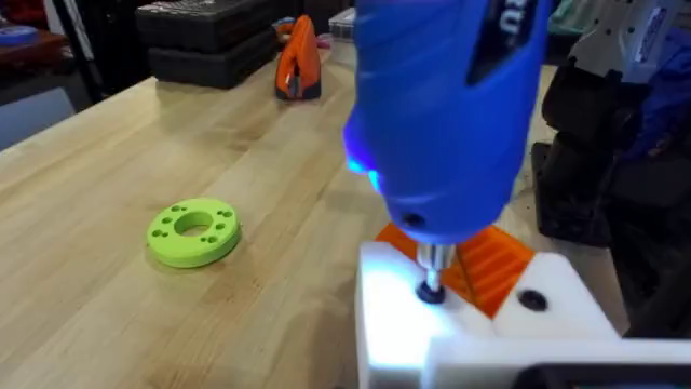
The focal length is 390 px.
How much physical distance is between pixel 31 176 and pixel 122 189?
12.6 centimetres

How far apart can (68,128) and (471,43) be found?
670 millimetres

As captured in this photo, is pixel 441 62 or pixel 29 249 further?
pixel 29 249

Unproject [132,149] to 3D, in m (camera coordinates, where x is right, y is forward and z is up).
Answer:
(-0.294, 0.550, 0.068)

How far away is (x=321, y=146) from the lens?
0.565 meters

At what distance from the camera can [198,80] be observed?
0.724 m

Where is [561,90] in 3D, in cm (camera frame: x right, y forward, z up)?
(22.6, 40.4, 11.1)

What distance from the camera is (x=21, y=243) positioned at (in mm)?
399

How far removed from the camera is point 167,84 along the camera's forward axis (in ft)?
2.422

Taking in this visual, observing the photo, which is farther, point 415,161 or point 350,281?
point 350,281

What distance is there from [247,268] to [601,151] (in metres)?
0.379

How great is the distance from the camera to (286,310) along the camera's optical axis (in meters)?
0.340

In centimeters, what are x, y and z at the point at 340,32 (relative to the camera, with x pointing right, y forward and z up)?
(-0.4, 81.8, 34.4)

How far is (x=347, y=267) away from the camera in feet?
1.250

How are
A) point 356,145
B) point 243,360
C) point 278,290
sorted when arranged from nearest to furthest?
point 356,145 < point 243,360 < point 278,290

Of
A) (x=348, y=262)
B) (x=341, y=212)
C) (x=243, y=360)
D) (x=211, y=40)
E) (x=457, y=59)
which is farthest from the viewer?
(x=211, y=40)

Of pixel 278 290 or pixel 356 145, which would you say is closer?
pixel 356 145

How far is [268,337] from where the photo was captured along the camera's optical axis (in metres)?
0.319

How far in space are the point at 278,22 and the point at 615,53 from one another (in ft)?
2.371

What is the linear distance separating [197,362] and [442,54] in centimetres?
29.1

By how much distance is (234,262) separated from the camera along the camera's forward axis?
1.258 ft

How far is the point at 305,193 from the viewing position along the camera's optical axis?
474 millimetres

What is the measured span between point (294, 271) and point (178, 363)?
123mm
